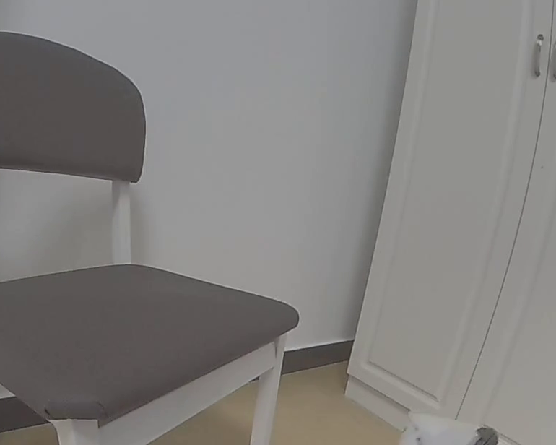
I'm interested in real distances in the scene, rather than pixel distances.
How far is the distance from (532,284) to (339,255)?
2.221 feet

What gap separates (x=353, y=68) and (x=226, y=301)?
3.269ft

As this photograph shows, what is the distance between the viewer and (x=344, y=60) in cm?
119.8

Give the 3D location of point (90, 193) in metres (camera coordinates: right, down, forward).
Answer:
(-0.412, -0.083, 0.809)

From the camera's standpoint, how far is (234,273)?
106.5cm

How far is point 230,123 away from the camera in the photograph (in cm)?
100.0

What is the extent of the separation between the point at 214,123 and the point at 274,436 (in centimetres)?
81.7

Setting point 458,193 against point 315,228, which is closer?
point 458,193

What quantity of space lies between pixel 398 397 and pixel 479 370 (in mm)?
262

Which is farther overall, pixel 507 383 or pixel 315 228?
pixel 315 228

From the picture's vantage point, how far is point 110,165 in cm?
64.3

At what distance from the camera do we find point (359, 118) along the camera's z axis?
1.27 metres

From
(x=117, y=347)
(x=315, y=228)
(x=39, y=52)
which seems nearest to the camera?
(x=117, y=347)

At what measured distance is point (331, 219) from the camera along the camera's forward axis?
4.141ft

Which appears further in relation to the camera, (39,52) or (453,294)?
(453,294)

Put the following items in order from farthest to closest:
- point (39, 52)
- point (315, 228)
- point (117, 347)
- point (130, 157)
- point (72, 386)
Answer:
1. point (315, 228)
2. point (130, 157)
3. point (39, 52)
4. point (117, 347)
5. point (72, 386)

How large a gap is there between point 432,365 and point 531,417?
0.953 feet

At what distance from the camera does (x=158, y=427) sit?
12.07 inches

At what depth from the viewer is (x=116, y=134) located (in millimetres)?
647

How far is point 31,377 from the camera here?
236mm

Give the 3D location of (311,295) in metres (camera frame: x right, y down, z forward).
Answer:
(0.115, 0.245, 1.262)

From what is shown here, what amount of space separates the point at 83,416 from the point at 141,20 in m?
0.87

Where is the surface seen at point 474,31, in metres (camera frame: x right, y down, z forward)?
(0.490, -0.526, 0.916)
